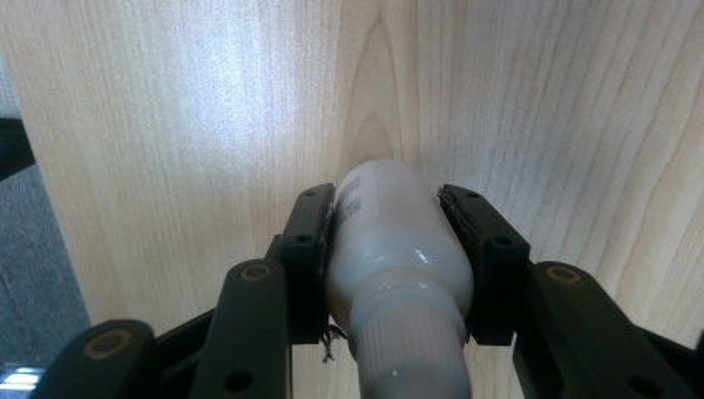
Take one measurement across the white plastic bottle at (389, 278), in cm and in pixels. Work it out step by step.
Real size ≈ 3.0 cm
Endpoints: (328, 278), (472, 280)
Size in the image = sqrt((472 - 328)^2 + (280 - 278)^2) = 144 px
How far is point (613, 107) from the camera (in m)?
0.128
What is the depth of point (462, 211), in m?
0.090
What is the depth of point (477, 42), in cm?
11.9
